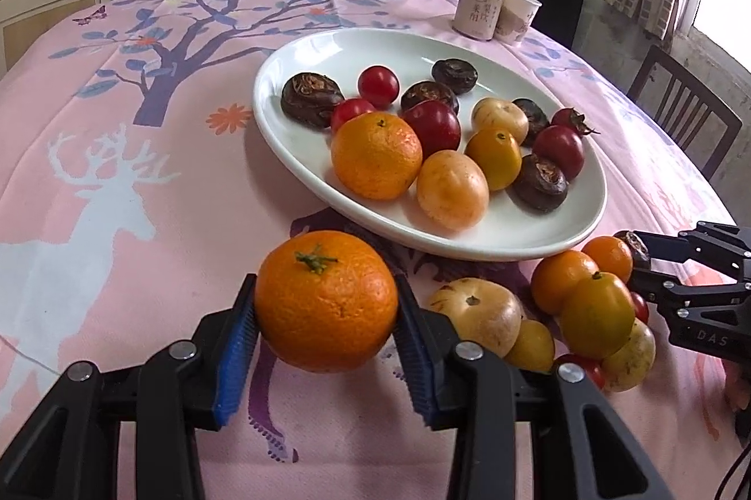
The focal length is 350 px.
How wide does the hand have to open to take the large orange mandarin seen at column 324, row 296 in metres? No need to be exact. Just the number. 0.04
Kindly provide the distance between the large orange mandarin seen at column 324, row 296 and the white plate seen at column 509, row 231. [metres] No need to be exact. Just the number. 0.14
